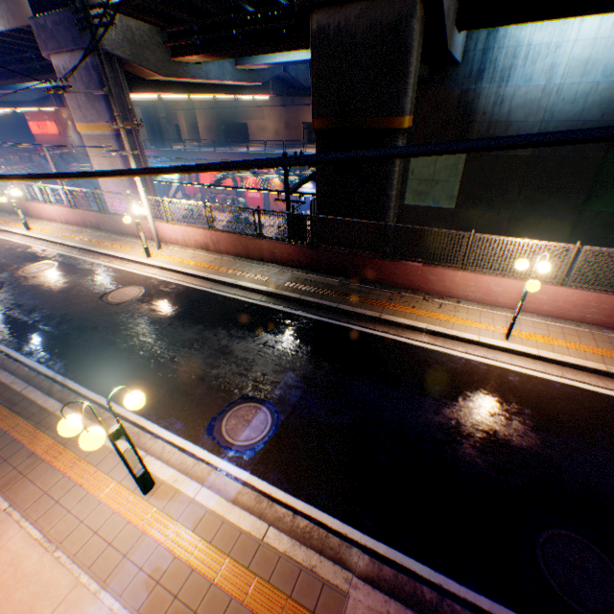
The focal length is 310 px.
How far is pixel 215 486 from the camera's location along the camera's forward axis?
551 centimetres

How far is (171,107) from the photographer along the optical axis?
61.3 metres

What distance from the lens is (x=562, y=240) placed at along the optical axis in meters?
17.2

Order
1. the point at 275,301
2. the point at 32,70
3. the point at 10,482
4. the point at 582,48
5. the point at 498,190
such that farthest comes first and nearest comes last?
the point at 32,70, the point at 498,190, the point at 582,48, the point at 275,301, the point at 10,482

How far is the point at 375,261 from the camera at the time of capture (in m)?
10.7

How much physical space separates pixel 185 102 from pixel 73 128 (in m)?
26.4

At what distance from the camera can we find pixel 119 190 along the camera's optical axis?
17.3 meters

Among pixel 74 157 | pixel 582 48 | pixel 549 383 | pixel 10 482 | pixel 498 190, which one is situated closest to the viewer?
pixel 10 482

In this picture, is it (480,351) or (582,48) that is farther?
(582,48)

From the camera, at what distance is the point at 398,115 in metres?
9.65

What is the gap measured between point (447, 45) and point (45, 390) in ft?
53.2

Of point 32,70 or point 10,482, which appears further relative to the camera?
point 32,70

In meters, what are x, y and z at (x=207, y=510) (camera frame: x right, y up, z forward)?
(-1.62, -3.33, 5.01)

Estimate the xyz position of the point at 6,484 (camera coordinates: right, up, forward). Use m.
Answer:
(-5.37, -3.16, 5.48)

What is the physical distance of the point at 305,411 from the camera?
6848mm

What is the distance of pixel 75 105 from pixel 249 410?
60.3 feet

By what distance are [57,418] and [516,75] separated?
22077 mm

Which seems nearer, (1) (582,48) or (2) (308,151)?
(1) (582,48)

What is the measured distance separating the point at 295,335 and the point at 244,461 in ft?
13.0

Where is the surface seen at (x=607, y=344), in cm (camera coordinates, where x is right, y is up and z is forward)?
(788, -99, 804)

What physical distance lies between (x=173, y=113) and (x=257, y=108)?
20807mm

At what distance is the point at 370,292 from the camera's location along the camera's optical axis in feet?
35.1

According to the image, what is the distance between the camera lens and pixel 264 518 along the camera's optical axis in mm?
5059
